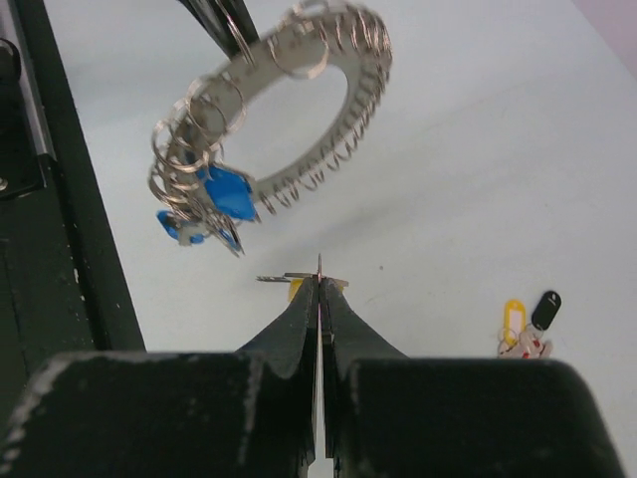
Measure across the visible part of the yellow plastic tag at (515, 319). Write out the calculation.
True size ≈ 4.6 cm
Edges: (515, 300), (515, 344)
Size in pixels = 344 - 300 = 44 px
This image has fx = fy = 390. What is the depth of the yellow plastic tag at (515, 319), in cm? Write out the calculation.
Depth = focal length · true size / size in pixels = 390 · 4.6 / 44 = 40.8 cm
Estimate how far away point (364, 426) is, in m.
0.033
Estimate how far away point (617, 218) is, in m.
0.460
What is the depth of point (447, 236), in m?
0.434
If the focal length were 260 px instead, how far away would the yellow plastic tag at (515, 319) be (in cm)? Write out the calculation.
Depth = focal length · true size / size in pixels = 260 · 4.6 / 44 = 27.2 cm
